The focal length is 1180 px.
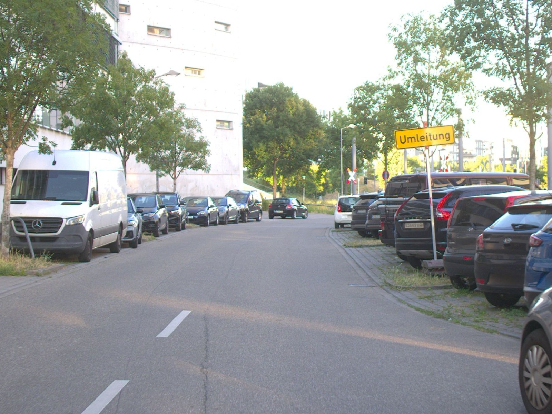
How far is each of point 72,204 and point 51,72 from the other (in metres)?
4.94

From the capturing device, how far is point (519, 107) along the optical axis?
21.1 m

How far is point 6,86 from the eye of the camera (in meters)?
23.3

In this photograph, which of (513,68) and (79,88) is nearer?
(513,68)

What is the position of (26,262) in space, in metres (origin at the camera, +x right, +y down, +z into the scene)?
(-4.79, 1.05, 22.67)

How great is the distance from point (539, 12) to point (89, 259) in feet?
38.0

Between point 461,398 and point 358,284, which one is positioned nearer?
point 461,398

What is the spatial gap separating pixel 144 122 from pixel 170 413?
2965 centimetres

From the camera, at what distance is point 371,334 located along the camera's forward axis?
43.5 ft

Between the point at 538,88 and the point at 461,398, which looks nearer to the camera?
the point at 461,398

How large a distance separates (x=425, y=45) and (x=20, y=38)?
16.9 m

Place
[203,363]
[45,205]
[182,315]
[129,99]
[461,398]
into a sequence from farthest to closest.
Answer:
[129,99] → [45,205] → [182,315] → [203,363] → [461,398]

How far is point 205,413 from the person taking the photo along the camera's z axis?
8384 millimetres

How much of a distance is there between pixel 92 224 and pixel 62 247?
2.79ft

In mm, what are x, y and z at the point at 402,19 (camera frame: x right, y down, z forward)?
(3866, -5681, 36064)

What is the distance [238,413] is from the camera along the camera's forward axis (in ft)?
27.3

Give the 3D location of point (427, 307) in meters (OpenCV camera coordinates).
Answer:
(2.11, 1.40, 16.56)

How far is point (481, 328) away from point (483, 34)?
8.99 meters

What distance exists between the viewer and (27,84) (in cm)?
2161

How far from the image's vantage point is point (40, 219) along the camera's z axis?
83.8 ft

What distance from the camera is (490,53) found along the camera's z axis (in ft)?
71.0

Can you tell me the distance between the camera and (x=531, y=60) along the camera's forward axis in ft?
70.7

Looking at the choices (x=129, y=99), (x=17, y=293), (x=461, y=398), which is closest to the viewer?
(x=461, y=398)
